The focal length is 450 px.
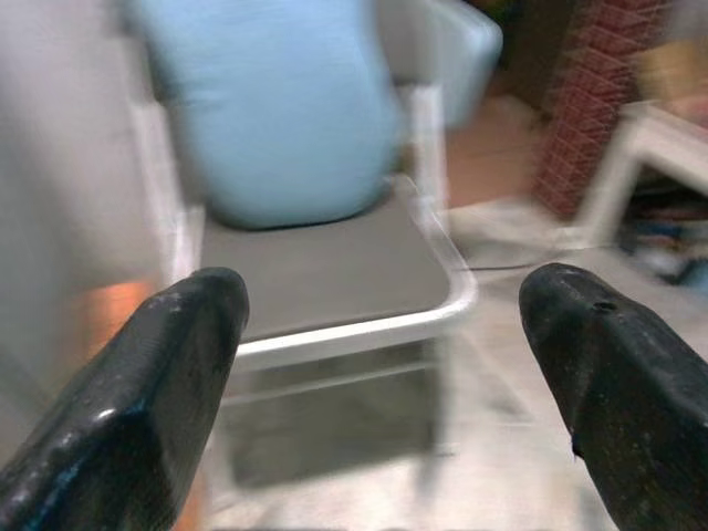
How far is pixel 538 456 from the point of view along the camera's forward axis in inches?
34.40

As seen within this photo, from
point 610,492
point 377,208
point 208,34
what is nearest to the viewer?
point 610,492

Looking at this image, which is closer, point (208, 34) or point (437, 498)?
point (208, 34)

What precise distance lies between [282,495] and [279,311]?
424 millimetres

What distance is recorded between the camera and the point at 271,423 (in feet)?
2.949

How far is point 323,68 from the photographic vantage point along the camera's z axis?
0.616 m

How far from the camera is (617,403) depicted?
68 millimetres

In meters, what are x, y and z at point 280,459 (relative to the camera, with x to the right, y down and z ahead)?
(-0.145, 0.372, 0.852)

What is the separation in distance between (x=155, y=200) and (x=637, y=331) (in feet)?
2.477

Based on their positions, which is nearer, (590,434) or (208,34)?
(590,434)

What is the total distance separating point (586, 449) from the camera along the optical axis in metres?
0.076

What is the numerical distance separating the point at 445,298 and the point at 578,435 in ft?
1.767

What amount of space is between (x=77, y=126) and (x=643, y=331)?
2.939ft

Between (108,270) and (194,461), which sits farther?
(108,270)

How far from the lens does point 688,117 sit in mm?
1051

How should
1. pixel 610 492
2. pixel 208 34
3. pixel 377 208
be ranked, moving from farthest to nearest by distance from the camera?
pixel 377 208 → pixel 208 34 → pixel 610 492

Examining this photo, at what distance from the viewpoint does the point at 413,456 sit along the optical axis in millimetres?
865

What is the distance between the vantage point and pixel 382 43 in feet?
2.287

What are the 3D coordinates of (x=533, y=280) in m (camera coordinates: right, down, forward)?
(0.039, 0.004, 0.098)

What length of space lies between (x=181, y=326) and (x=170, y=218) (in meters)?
0.693

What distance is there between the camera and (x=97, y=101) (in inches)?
29.18

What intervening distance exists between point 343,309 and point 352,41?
0.366 metres

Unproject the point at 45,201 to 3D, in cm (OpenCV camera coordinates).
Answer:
(-50.7, -10.2, 72.6)
